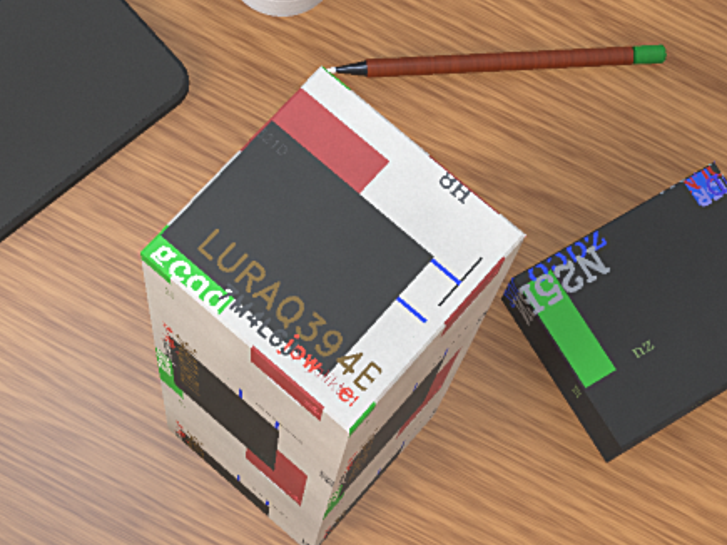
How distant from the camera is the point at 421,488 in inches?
24.87

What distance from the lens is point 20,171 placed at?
64.7 centimetres

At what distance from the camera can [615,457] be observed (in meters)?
0.637

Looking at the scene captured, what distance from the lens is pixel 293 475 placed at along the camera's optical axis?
0.524 m

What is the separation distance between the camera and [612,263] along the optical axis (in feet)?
2.076

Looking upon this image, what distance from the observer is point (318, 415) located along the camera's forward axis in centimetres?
43.3

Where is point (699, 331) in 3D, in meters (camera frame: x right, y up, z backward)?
(0.120, -0.021, -0.627)

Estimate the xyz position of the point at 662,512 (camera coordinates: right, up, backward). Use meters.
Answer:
(0.108, -0.087, -0.636)

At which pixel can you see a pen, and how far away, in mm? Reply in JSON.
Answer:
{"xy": [505, 61], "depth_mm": 676}

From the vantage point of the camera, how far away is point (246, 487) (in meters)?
0.606

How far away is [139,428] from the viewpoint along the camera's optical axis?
63.1 cm

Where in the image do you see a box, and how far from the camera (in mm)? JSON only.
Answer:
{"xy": [320, 305], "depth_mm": 432}
